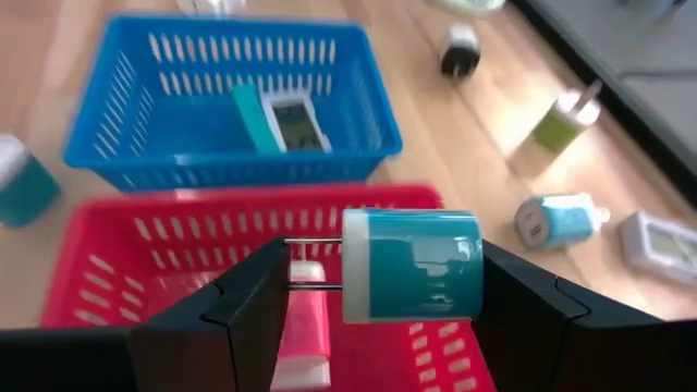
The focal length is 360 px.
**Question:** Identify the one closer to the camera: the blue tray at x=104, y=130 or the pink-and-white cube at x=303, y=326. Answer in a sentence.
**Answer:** I'd say the pink-and-white cube.

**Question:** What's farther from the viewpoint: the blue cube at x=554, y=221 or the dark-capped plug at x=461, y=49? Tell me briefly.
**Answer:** Probably the dark-capped plug.

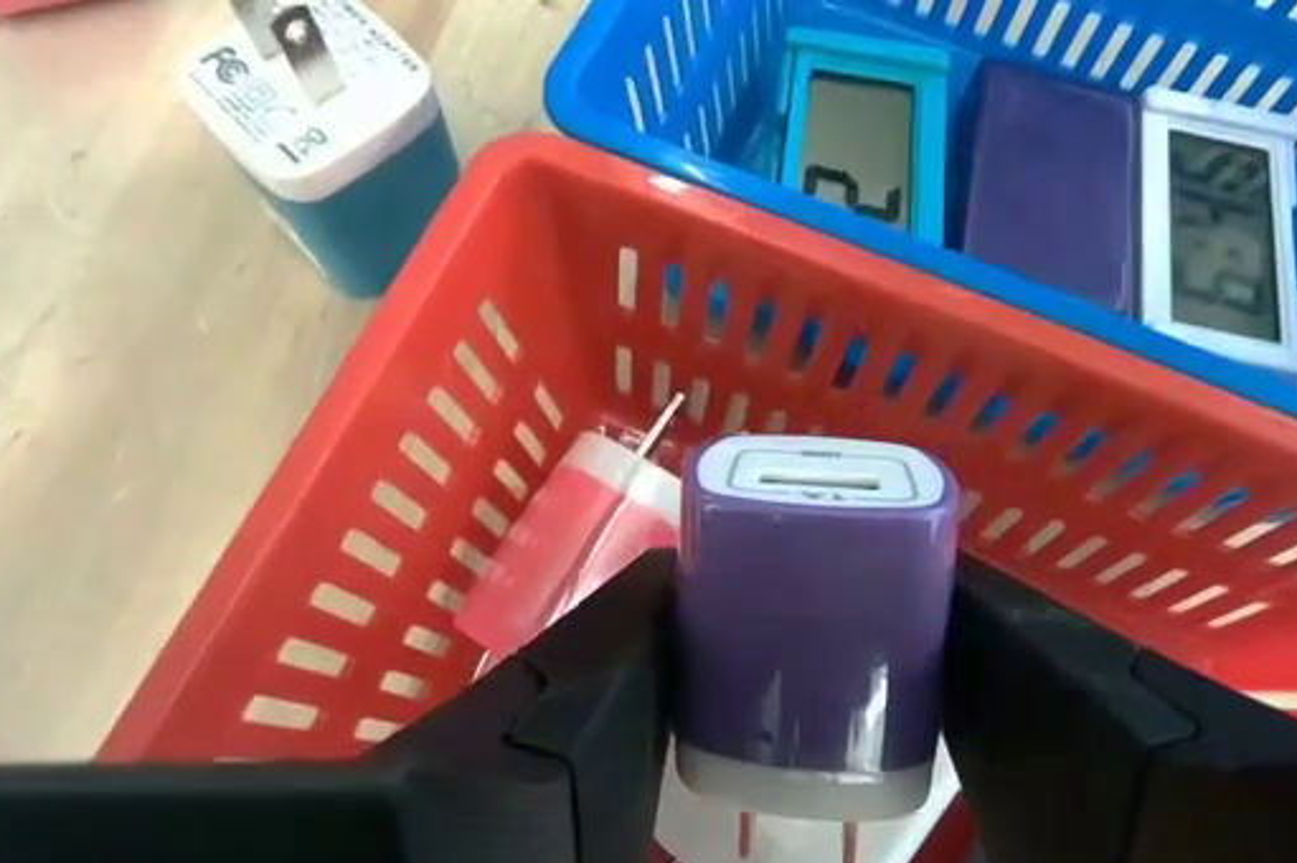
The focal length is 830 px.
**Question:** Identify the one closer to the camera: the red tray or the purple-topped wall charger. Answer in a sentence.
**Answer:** I'd say the purple-topped wall charger.

